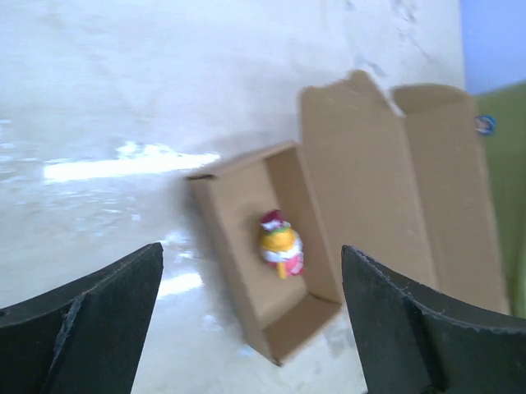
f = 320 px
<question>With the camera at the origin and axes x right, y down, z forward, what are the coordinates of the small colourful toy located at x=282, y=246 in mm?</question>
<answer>13, 44, 301</answer>
